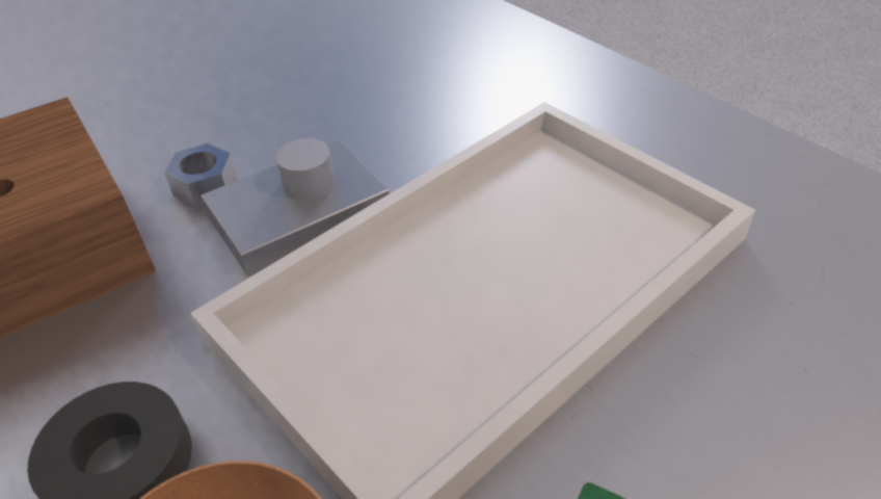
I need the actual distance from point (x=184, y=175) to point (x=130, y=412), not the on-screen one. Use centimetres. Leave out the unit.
18.1
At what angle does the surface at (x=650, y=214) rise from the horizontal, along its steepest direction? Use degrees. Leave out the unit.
0
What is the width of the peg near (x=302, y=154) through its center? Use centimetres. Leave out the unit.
3.3
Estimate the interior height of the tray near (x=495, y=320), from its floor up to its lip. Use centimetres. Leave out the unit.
1.5
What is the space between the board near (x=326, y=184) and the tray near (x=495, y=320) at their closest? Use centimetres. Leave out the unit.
1.0
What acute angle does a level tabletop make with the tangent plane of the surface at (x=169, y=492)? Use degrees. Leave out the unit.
78
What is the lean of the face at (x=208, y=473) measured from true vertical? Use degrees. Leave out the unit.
11
